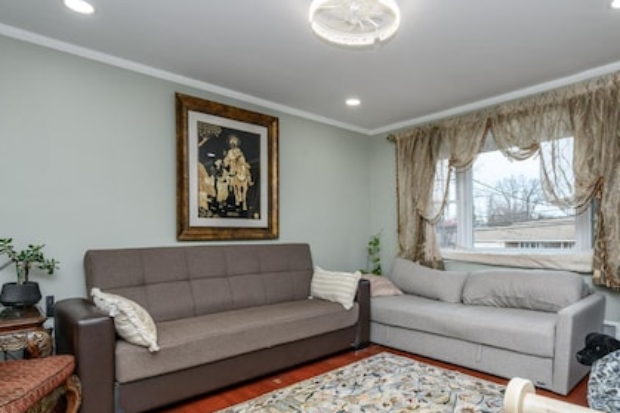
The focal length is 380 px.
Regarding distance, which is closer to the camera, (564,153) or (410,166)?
(564,153)

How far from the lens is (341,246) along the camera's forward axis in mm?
4610

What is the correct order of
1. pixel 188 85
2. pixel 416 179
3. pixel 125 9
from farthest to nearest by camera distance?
pixel 416 179 → pixel 188 85 → pixel 125 9

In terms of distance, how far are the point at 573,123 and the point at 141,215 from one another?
368 centimetres

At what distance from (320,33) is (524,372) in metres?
2.61

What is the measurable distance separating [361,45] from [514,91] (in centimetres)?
208

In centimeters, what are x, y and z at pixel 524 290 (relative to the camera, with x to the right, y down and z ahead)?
(181, 71, 295)

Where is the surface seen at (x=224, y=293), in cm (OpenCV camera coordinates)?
(-72, 77, 335)

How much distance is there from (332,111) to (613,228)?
9.57ft

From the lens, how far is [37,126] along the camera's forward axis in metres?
2.90

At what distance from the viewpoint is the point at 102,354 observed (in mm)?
2178

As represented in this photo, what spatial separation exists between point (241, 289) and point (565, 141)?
3144 millimetres

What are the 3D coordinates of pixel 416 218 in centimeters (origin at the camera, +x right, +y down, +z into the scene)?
(125, 15, 427)

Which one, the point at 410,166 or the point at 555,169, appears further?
the point at 410,166

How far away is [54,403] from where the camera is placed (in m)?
1.92

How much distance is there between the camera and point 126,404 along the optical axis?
226 centimetres

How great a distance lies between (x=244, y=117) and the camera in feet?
12.6

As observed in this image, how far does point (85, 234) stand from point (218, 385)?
150cm

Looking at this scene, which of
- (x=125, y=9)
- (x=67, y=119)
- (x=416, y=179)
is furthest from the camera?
(x=416, y=179)

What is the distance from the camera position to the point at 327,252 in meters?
4.47

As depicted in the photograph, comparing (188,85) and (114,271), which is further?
(188,85)

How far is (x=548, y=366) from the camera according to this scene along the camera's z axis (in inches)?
93.3

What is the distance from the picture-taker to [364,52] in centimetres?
290
